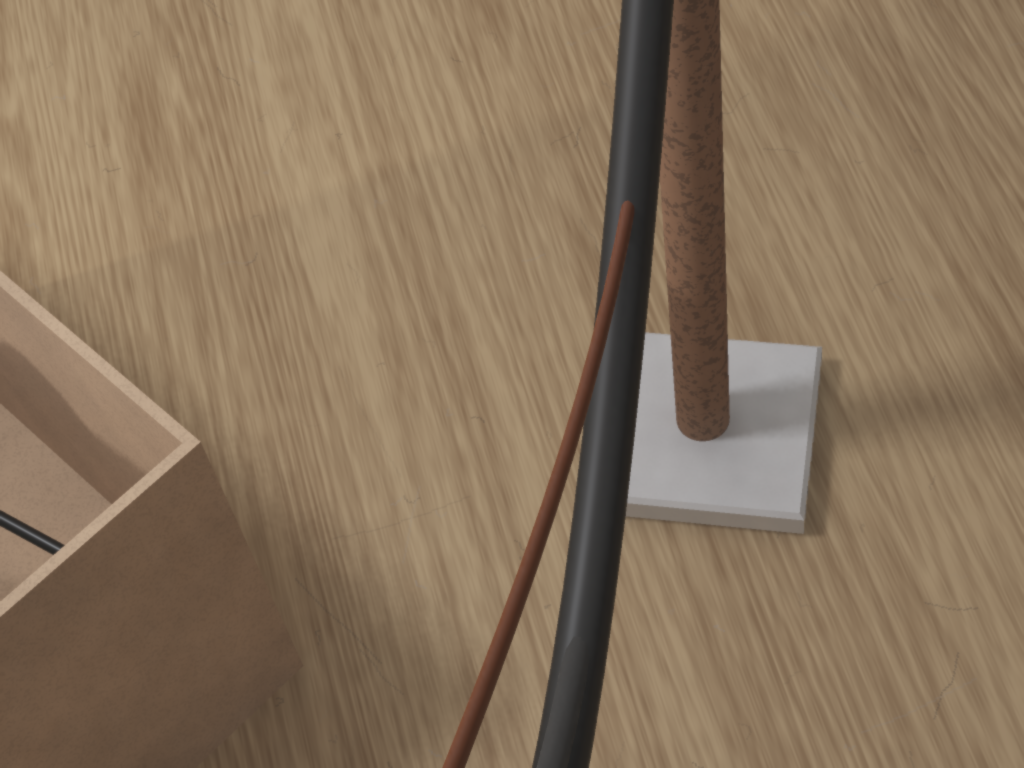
How far away from the viewer does pixel [718, 386] sit? Answer in a sentence.
Answer:
The estimated depth of pixel [718, 386] from the camera is 75.6 cm.
Using depth, how far is pixel [154, 390] from pixel [718, 386]? Answer in a sentence.
Answer:
A string stretched from pixel [154, 390] to pixel [718, 386] would measure 25.6 cm.
Depth reading at pixel [154, 390]? Answer in a sentence.
Answer:
The range from the camera to pixel [154, 390] is 84.8 cm.
